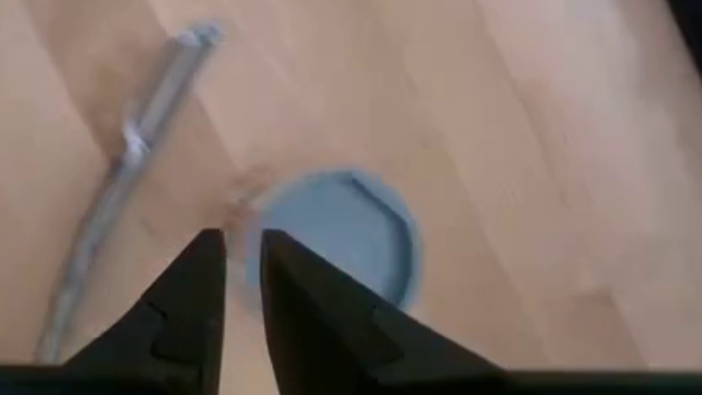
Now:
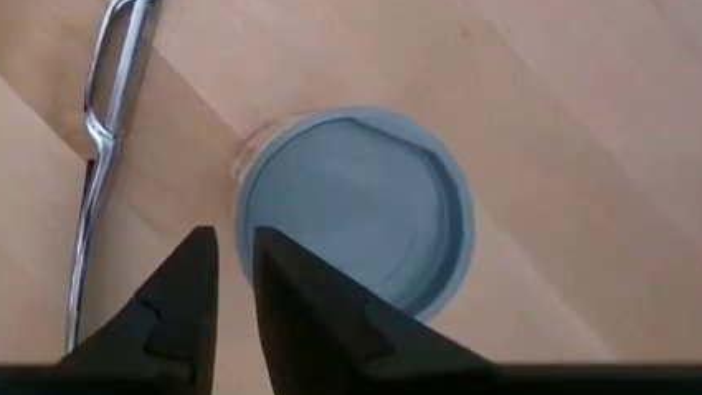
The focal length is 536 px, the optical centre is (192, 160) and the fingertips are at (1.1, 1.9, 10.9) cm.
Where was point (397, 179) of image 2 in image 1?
[362, 227]
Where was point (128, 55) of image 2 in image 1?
[173, 84]
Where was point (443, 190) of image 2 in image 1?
[404, 245]
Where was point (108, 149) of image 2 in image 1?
[137, 153]
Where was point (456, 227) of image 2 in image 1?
[406, 272]
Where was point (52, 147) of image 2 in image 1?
[83, 139]
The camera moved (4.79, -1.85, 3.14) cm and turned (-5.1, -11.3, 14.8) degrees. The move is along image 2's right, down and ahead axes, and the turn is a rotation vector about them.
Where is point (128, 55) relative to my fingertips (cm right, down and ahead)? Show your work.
Match in image 1: (173, 84)
Lens distortion: small
Corrected for the turn = (173, 84) rotated by (5.1, 11.3, -14.8) degrees = (253, 28)
Parallax in x = 253 - 128 = 125 px
Pixels from centre = 253 - 192 = 61 px
Depth = (focal length × move right - pixels from centre × move ahead) / parallax = (536 × 4.79 - 61 × 3.14) / 125 = (2567.44 - 191.54) / 125 = 2375.9 / 125 = 19.0 cm
Right of the camera = (x - centre x) × depth / focal length = (128 - 192) × 19.0 / 536 = -2.3 cm
Down from the camera = (y - centre y) × depth / focal length = (55 - 160) × 19.0 / 536 = -3.7 cm
Offset = (right, down, depth) - fingertips = (-2.3, -3.7, 19.0) - (1.1, 1.9, 10.9) = (-3.4, -5.6, 8.1) cm
Would the fingertips close on that exact spot? no
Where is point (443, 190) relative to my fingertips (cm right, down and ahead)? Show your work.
Match in image 1: (404, 245)
Lens distortion: small
Corrected for the turn = (404, 245) rotated by (5.1, 11.3, -14.8) degrees = (546, 126)
Parallax in x = 546 - 443 = 103 px
Pixels from centre = 546 - 192 = 354 px
Depth = (focal length × move right - pixels from centre × move ahead) / parallax = (536 × 4.79 - 354 × 3.14) / 103 = (2567.44 - 1111.56) / 103 = 1455.88 / 103 = 14.1 cm
Right of the camera = (x - centre x) × depth / focal length = (443 - 192) × 14.1 / 536 = 6.6 cm
Down from the camera = (y - centre y) × depth / focal length = (190 - 160) × 14.1 / 536 = 0.8 cm
Offset = (right, down, depth) - fingertips = (6.6, 0.8, 14.1) - (1.1, 1.9, 10.9) = (5.5, -1.1, 3.2) cm
Would the fingertips close on that exact spot? no
